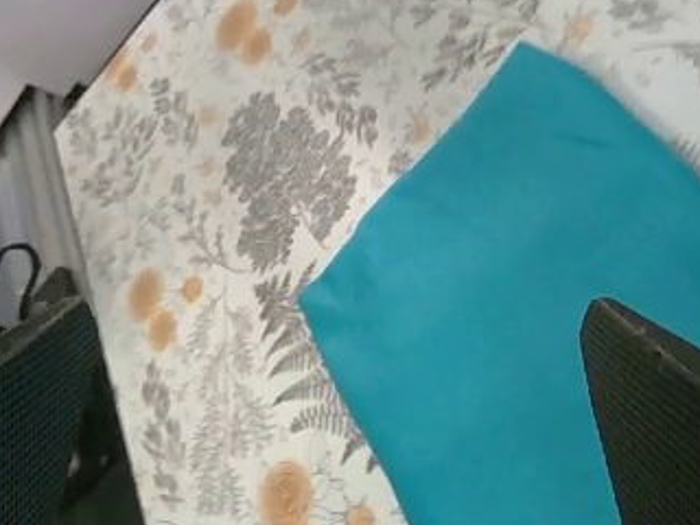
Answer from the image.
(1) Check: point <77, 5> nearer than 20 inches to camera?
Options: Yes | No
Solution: No
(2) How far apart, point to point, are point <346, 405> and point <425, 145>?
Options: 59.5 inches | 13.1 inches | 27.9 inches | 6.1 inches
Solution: 6.1 inches
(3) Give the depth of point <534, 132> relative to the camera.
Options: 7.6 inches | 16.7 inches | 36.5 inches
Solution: 16.7 inches
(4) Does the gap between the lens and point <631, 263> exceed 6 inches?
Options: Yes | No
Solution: Yes
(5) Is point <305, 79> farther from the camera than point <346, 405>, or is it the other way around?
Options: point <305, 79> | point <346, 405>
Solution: point <305, 79>
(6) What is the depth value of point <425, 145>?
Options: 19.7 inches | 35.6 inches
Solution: 19.7 inches
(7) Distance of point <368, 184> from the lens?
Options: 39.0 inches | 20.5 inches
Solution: 20.5 inches
